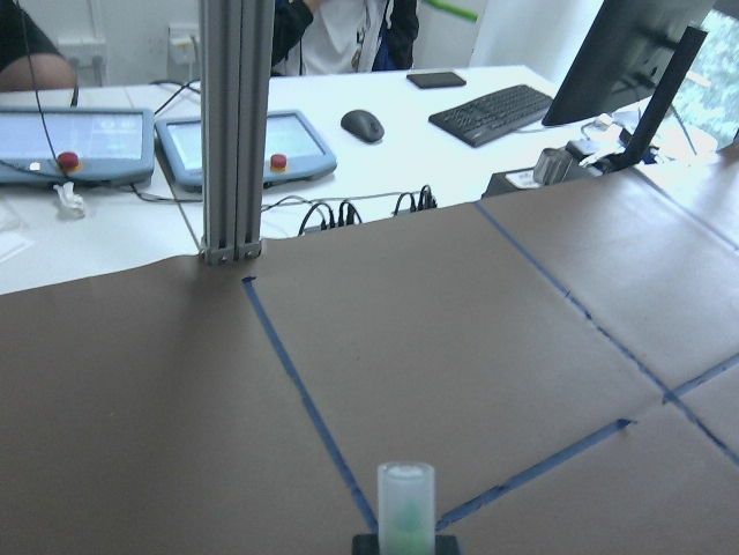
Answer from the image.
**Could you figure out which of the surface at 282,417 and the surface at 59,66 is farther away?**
surface at 59,66

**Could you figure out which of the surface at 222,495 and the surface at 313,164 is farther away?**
surface at 313,164

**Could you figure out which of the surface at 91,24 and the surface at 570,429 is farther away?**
surface at 91,24

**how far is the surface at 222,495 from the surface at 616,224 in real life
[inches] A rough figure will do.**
29

